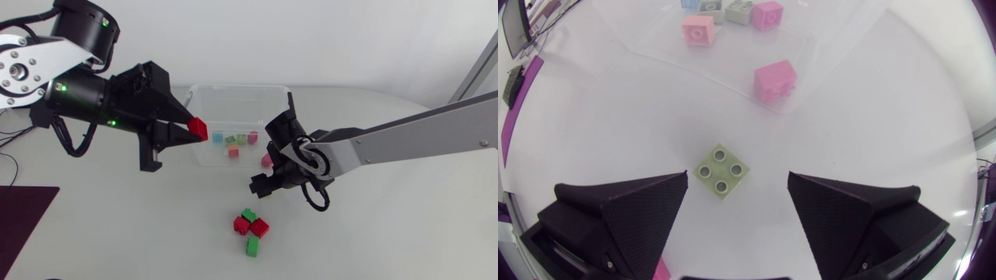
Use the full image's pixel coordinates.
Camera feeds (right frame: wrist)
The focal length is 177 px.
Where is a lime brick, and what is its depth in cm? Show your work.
Position in the image: (722, 171)
Opposite edges: (705, 156), (737, 185)
Size in the image = sqrt((737 - 705)**2 + (185 - 156)**2) = 43 px
Real size ~ 3.1 cm
Distance from the camera = focal length * real size / size in the image = 177 * 3.1 / 43 = 12.8 cm
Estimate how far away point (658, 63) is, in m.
0.18
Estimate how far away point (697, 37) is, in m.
0.18
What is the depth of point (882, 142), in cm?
15.3
